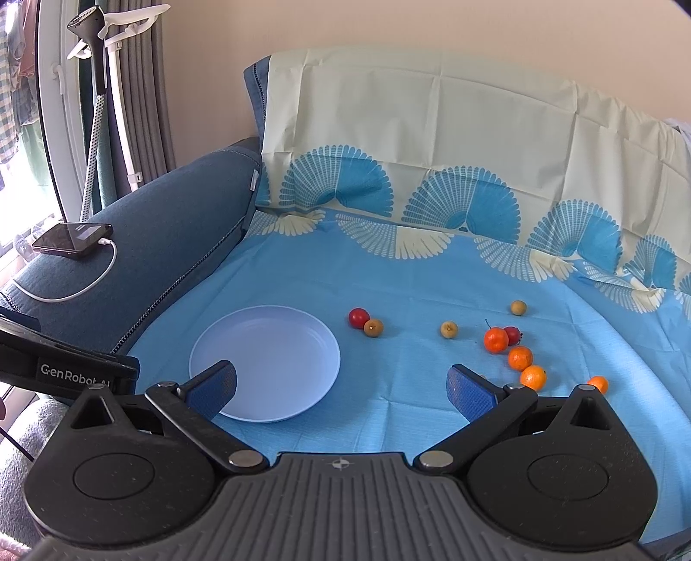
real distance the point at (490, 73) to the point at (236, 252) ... 652 mm
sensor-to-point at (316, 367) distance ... 400 mm
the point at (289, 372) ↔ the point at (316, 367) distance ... 34 mm
